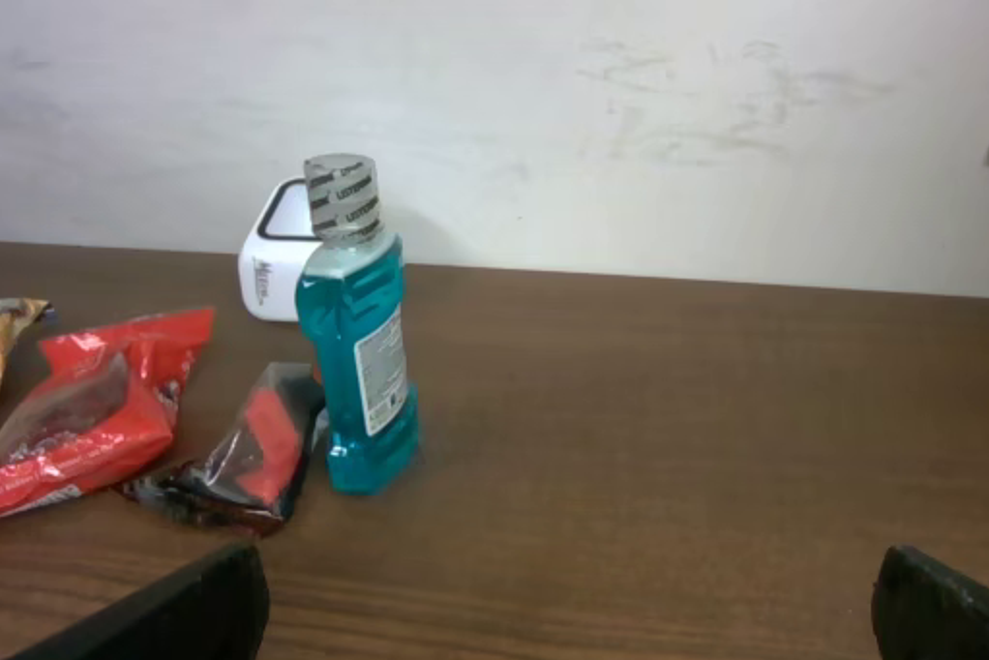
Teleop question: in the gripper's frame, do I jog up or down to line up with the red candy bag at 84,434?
You'd move down.
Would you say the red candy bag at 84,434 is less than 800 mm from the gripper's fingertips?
yes
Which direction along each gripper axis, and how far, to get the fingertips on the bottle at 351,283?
It's 10.0 cm left, 2.2 cm down and 20.0 cm forward in the gripper's frame.
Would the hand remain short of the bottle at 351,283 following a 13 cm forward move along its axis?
yes
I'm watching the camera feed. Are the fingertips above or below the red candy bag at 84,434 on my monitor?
In the photo, the fingertips are below the red candy bag at 84,434.
